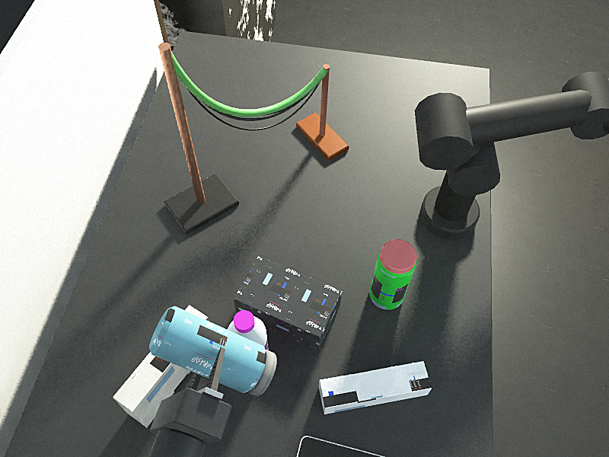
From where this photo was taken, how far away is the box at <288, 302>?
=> 0.980 m
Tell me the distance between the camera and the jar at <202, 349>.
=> 0.705 m
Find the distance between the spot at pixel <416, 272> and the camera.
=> 1.081 m
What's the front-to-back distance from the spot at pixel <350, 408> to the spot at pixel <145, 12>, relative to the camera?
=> 0.395 m
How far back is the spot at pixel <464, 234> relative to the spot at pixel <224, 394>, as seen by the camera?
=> 0.152 m
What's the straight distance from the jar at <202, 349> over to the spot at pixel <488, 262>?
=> 0.614 m
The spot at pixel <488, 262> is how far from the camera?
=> 1.094 m
